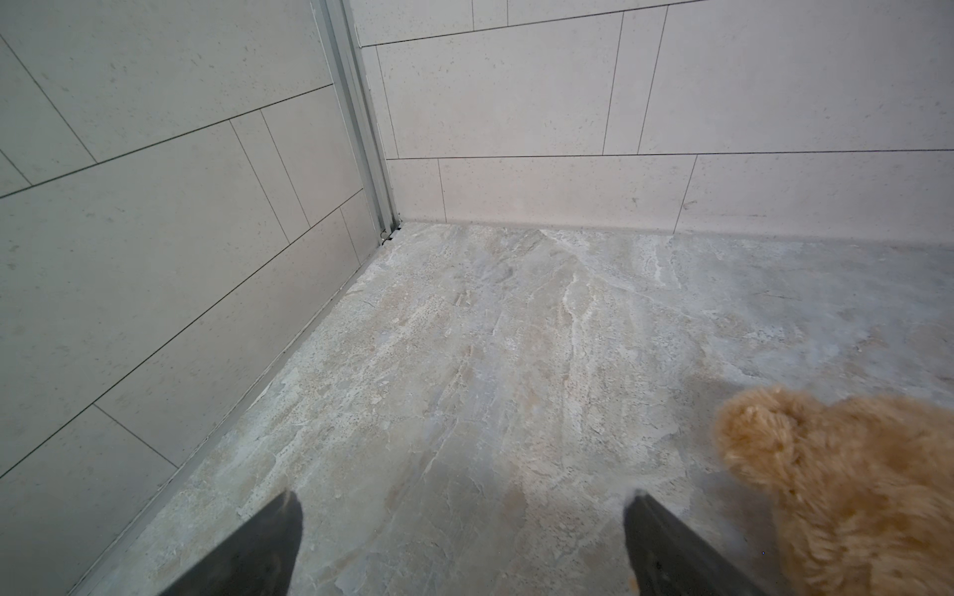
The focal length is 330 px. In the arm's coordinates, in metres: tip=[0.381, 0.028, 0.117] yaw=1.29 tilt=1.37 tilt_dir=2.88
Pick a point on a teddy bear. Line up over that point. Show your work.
Teddy bear: pixel (849, 464)
Where the gripper would land: below the image
Offset right in the image ≈ 0.153 m
Offset up in the image ≈ 0.025 m
Image right, in the arm's axes = (cos(yaw), sin(yaw)) = (cos(1.29), sin(1.29)) = (0.277, 0.961)
Image up, in the arm's axes = (-sin(yaw), cos(yaw)) = (-0.961, 0.277)
Move = offset right × image right + offset up × image up = 0.153 × (0.277, 0.961) + 0.025 × (-0.961, 0.277) = (0.018, 0.154) m
New position = tip + move = (0.381, 0.028) + (0.018, 0.154) = (0.399, 0.182) m
Distance to move = √(0.018² + 0.154²) = 0.155 m
Lined up to begin with (within 0.02 m)? 0.155 ≥ 0.02, so no
